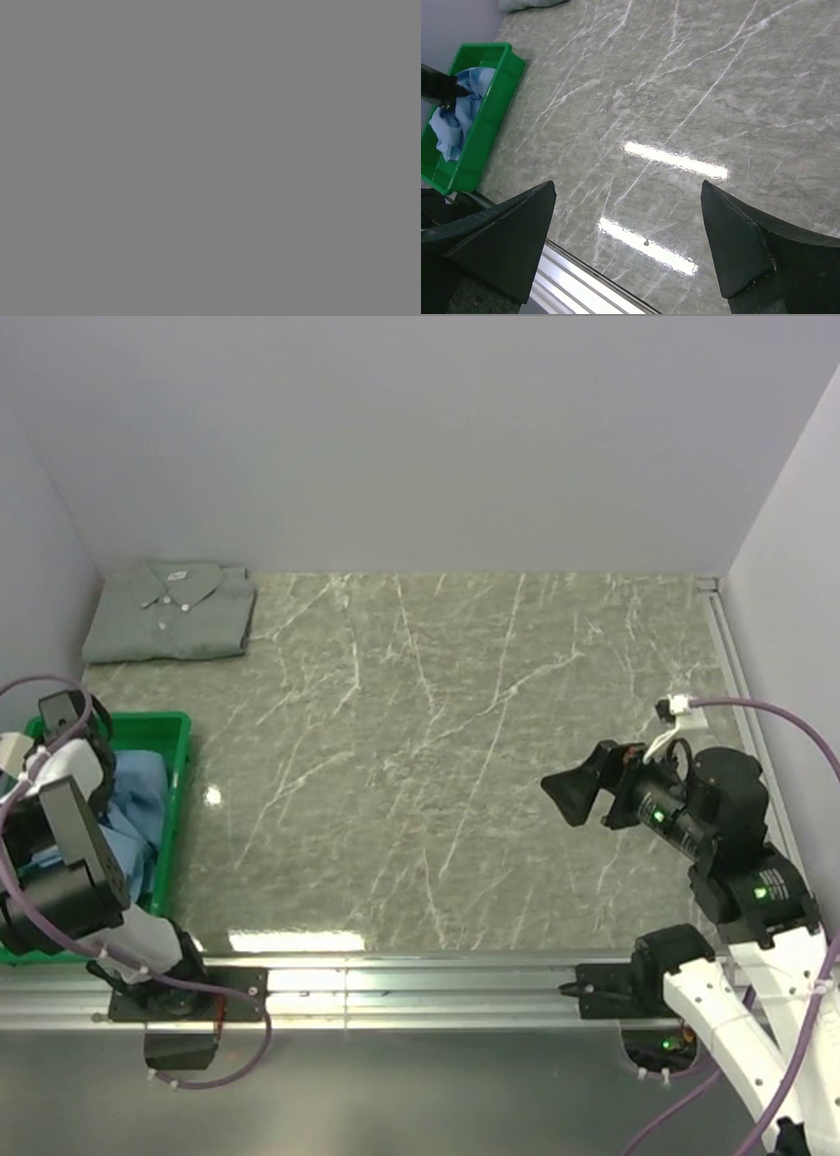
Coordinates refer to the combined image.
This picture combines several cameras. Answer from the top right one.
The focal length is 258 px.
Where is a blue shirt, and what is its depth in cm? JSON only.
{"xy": [457, 111], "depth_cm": 58.1}
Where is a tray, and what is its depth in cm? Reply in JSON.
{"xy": [495, 98], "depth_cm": 58.9}
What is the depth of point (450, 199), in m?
0.626
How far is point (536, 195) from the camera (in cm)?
12.2
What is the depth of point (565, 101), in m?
0.533
